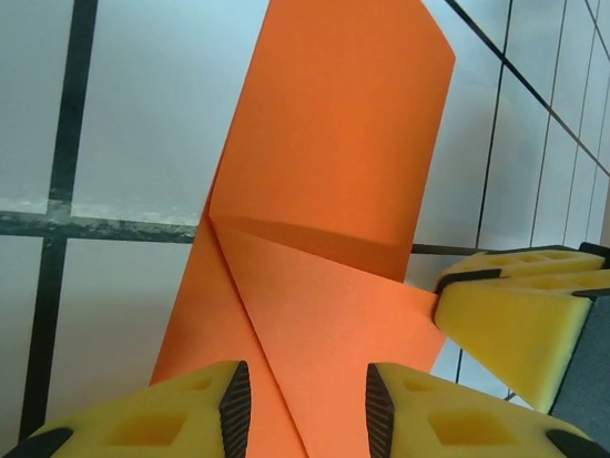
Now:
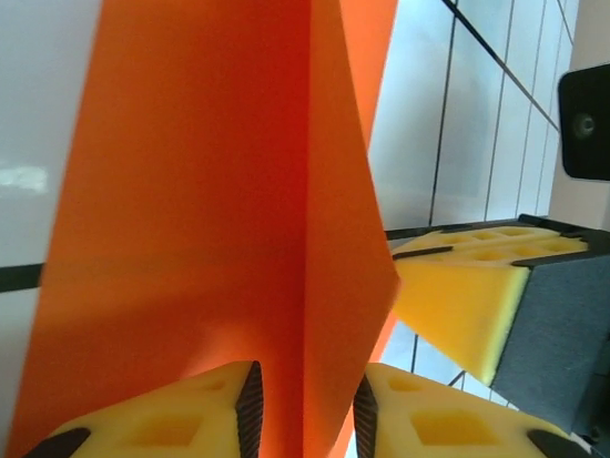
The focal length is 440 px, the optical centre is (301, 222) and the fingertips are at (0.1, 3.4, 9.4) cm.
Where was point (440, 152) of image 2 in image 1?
[487, 182]
